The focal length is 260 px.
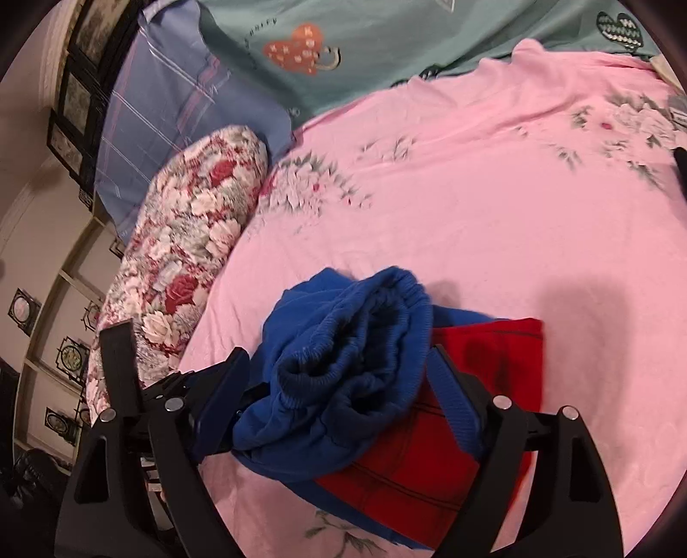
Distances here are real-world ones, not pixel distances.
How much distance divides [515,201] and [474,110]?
17.9cm

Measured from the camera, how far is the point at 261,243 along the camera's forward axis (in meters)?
0.456

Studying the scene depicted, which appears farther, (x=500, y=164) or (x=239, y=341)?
(x=239, y=341)

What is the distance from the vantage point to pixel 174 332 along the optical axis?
0.411 m

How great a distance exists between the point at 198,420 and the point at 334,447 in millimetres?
97

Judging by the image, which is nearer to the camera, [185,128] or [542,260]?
[542,260]

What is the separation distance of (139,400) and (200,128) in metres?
0.792

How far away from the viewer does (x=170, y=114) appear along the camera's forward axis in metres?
0.588

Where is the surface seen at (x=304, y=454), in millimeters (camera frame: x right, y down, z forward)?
(-22, 107, 136)

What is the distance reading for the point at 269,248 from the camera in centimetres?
43.0

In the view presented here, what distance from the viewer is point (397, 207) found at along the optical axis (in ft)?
0.978

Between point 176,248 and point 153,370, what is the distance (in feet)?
0.802

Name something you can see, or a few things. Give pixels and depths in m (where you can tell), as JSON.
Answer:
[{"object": "teal cover", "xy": [386, 38]}, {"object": "floral pillow", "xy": [193, 240], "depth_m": 0.464}, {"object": "pants", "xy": [344, 364]}, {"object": "red panel", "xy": [484, 378]}]

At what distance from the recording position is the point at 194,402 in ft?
0.232

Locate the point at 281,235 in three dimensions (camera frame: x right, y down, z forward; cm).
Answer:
(-9.8, -7.3, 42.7)

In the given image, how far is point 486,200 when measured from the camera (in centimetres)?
22.8

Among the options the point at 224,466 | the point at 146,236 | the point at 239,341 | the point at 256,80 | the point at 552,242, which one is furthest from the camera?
the point at 146,236

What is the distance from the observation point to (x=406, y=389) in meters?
0.140
